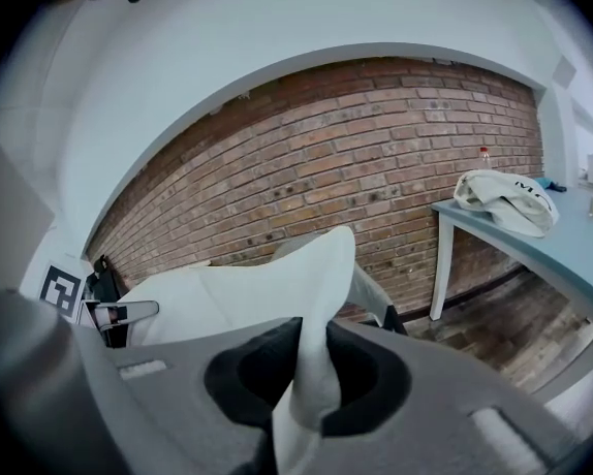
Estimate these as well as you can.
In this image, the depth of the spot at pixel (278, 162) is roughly six hundred twenty-five millimetres.
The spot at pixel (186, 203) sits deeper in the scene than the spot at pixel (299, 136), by one hundred eighty-seven millimetres.
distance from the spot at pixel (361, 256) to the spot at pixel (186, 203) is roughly nine hundred fifty-nine millimetres
